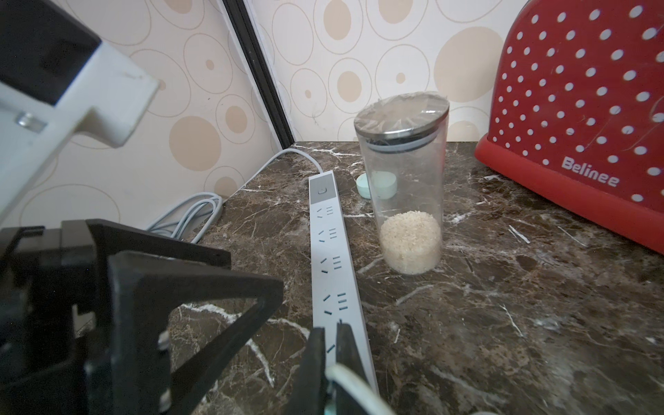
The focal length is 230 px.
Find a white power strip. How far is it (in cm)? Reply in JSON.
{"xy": [328, 258], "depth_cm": 25.1}
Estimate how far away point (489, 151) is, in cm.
31.0
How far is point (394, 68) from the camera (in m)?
0.445
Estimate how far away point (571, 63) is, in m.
0.199
